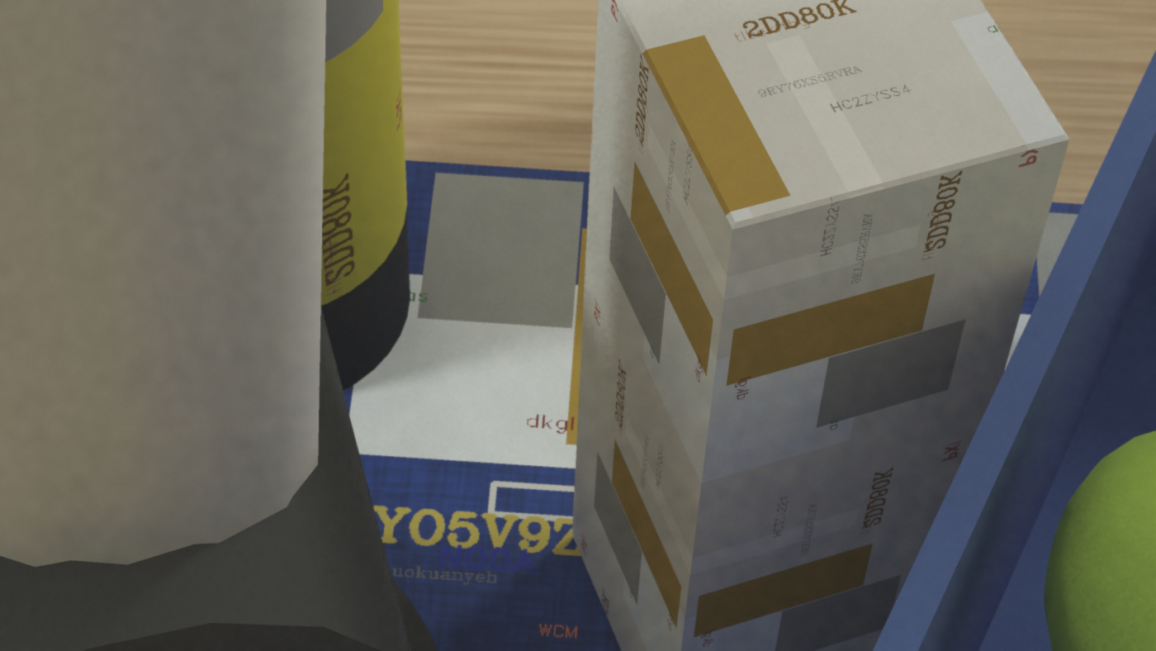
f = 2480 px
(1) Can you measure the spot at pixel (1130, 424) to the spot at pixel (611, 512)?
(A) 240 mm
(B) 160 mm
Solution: B
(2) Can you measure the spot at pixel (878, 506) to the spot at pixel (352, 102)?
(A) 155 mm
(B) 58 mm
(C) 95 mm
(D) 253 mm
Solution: A
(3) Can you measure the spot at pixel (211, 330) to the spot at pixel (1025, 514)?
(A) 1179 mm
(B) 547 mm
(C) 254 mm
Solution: C
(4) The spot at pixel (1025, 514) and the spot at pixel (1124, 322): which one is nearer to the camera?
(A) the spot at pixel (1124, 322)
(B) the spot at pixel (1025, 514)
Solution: B
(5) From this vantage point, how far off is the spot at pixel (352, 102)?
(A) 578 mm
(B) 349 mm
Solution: A
